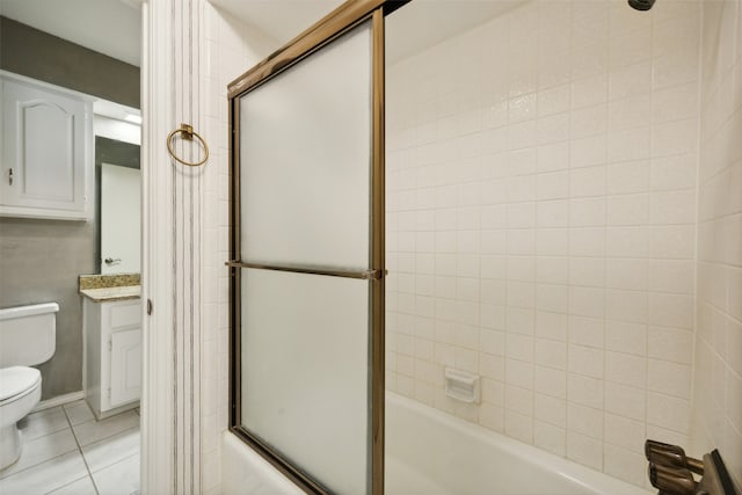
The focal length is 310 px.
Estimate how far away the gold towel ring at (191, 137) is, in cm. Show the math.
Edges: (171, 130), (204, 165)
Real size ≈ 18.5 cm
Apparent size = √((204 - 171)² + (165 - 130)²) = 48 px
Distance = focal length · real size / apparent size = 310 · 18.5 / 48 = 119.5 cm
